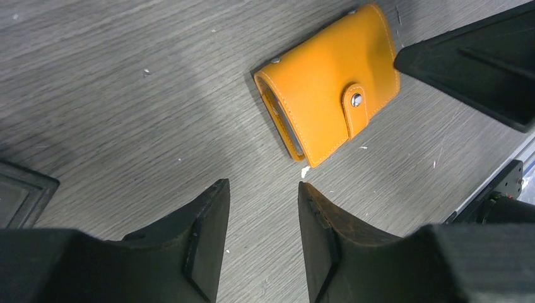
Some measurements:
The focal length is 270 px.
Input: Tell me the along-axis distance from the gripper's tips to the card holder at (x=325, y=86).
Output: 66 mm forward.
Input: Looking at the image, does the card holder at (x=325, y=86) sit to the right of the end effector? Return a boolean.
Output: true
